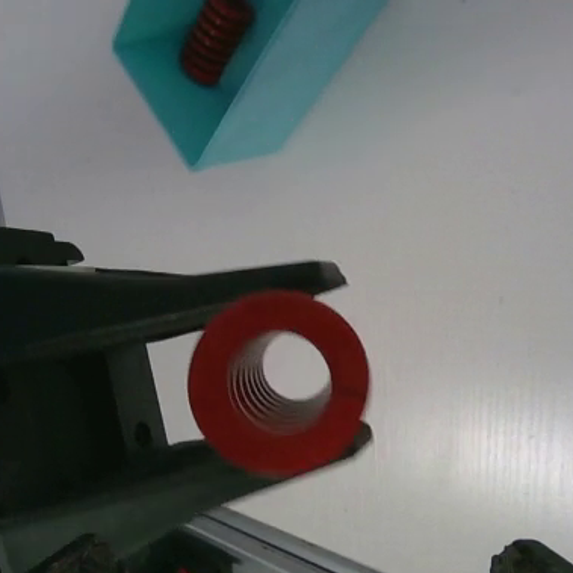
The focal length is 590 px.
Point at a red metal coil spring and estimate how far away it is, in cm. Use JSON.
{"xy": [221, 38], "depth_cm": 36.2}
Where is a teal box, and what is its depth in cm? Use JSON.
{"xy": [298, 41], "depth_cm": 29.9}
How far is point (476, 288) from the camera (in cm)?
32.3
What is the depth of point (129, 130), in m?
0.48
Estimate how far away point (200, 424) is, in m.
0.10
